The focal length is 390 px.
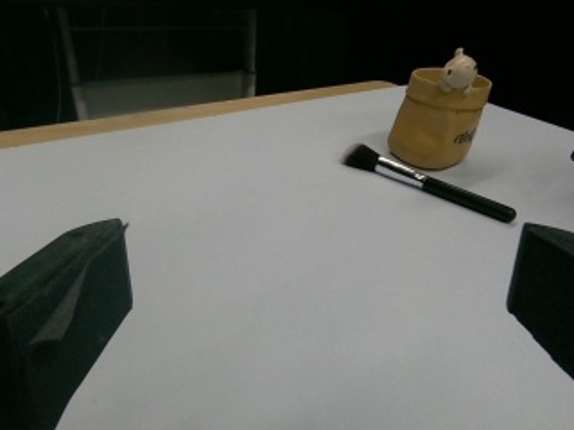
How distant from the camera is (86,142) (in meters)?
0.375

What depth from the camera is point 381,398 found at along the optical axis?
0.177 metres

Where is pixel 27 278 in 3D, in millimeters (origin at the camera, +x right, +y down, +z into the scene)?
(-41, 10, 61)

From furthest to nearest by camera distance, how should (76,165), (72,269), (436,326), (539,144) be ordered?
(539,144)
(76,165)
(436,326)
(72,269)

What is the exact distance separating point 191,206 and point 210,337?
12.4 centimetres

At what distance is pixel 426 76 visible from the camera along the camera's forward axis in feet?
1.245

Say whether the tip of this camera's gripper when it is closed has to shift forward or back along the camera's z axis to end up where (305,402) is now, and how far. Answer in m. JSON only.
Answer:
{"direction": "forward", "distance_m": 0.058}

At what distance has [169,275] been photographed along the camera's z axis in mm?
231

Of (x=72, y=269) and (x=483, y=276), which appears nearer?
(x=72, y=269)

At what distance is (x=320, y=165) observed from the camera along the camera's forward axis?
36.9 cm

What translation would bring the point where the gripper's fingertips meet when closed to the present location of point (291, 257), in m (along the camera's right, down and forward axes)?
(-0.005, 0.020, 0.140)

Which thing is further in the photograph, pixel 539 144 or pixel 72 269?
pixel 539 144

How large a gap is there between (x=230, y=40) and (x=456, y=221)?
5.613 ft

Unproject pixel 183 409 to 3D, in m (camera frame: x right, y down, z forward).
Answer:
(-0.044, 0.083, 0.165)

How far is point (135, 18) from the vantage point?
1549 millimetres

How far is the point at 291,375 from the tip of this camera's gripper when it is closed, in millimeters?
97

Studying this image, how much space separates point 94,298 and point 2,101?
5.735ft

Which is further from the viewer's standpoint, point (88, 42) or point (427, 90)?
point (88, 42)

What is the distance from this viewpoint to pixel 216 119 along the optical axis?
17.70 inches

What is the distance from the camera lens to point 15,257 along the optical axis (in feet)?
0.762

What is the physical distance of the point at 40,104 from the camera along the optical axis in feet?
4.947

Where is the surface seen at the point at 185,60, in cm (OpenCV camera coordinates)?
(-45.1, -69.1, 172.4)

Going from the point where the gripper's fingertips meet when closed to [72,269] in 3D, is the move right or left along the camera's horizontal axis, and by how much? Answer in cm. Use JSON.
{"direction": "left", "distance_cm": 4.5}

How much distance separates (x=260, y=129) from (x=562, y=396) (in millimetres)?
345

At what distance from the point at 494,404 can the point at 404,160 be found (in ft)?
0.809

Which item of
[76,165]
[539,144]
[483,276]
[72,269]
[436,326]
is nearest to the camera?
[72,269]

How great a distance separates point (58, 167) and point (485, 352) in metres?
0.343
